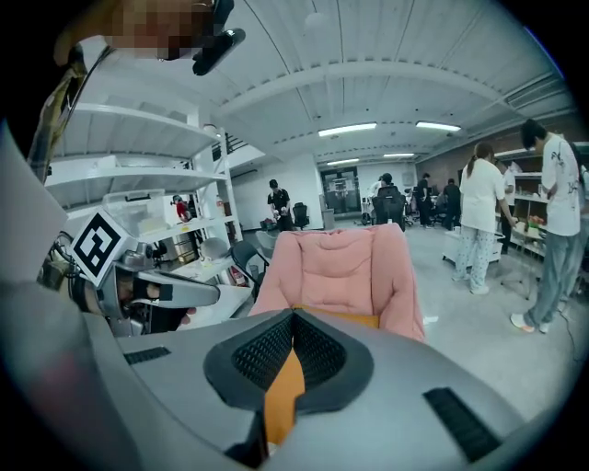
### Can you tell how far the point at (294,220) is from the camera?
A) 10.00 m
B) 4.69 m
B) 4.69 m

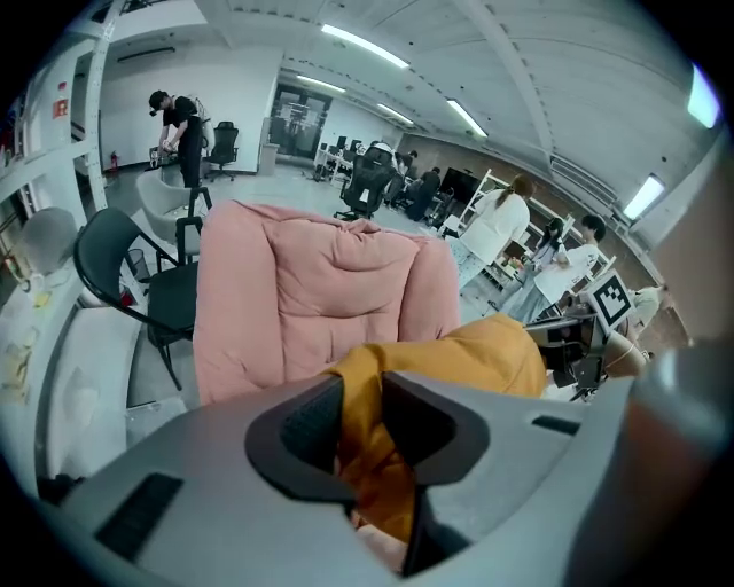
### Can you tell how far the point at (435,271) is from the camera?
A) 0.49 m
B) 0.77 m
A) 0.49 m

